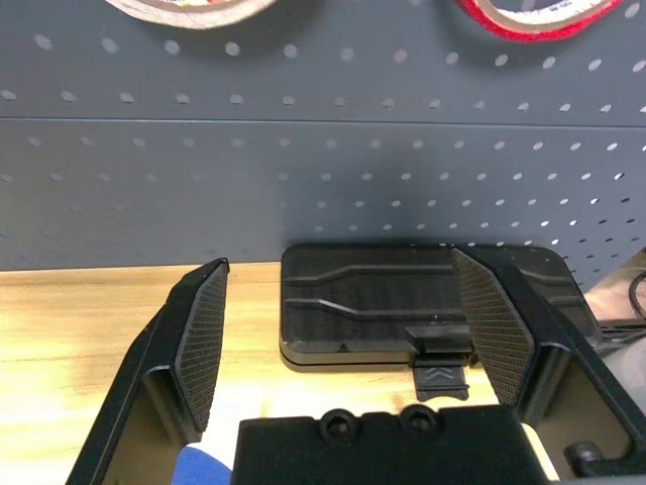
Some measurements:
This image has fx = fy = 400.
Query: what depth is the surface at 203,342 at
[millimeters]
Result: About 97 mm from the camera.
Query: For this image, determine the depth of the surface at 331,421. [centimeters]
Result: Close to 6.5 cm.
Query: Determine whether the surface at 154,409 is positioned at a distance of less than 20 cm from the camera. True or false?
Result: true
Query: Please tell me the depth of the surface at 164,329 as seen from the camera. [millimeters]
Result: The camera is 88 mm from the surface at 164,329.
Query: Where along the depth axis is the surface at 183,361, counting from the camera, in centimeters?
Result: The camera is 8.1 cm from the surface at 183,361.
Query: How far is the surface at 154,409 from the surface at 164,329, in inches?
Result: 0.7 in or so.
